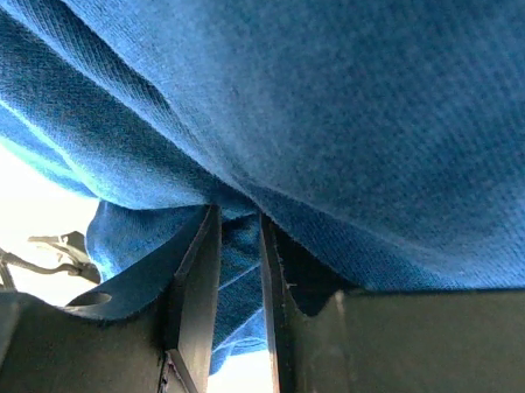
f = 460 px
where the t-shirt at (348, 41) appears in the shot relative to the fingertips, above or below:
above
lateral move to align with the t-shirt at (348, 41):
right by 0.016 meters
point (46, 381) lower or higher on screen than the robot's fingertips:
lower
